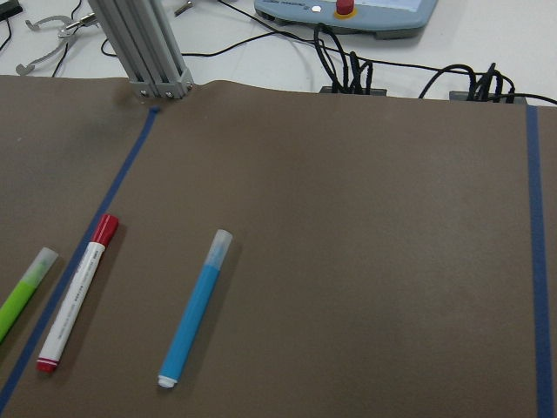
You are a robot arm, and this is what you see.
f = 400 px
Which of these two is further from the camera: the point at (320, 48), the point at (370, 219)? the point at (320, 48)
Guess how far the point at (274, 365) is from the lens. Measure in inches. 12.0 in
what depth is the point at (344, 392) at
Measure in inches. 11.3 in
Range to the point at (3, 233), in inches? 15.9 in
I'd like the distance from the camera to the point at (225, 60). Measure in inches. 25.5 in
